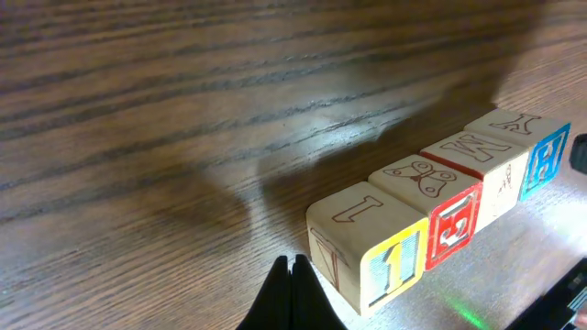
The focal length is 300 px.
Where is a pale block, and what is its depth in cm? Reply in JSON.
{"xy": [368, 230], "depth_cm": 9.5}
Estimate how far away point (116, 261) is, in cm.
8.3
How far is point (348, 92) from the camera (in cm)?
10.3
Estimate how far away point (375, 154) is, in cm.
12.1
